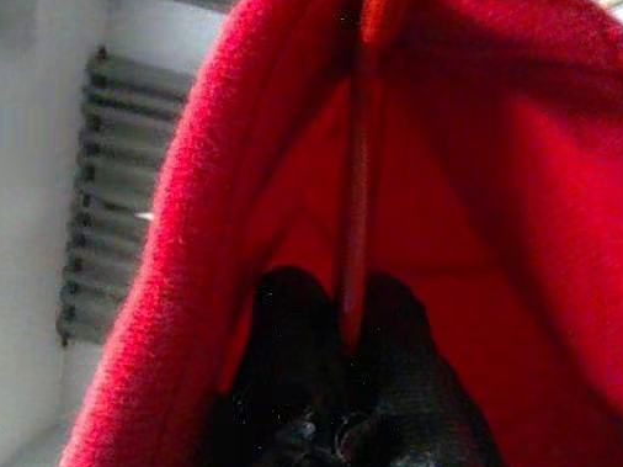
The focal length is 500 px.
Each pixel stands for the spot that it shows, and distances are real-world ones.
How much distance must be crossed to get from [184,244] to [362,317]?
0.028 meters

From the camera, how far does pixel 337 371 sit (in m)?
0.065

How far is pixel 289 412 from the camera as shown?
6.0 centimetres

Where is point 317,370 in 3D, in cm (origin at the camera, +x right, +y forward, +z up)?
(0.1, 6.3, -1.8)

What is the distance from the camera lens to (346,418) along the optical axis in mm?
61

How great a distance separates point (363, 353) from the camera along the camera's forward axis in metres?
0.067

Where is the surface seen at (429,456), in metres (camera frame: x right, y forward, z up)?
(0.013, 0.056, -0.025)

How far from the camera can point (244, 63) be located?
2.43 inches

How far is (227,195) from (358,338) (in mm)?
27

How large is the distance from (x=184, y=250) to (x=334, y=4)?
0.137ft

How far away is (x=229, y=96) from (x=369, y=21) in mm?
27

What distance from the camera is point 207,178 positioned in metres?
0.060

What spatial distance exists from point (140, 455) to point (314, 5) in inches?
2.39

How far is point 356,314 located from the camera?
0.232 ft

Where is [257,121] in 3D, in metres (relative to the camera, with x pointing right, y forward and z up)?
(-0.007, 0.065, 0.015)

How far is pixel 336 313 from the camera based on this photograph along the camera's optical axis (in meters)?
0.072

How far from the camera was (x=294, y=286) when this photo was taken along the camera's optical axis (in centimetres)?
7.6
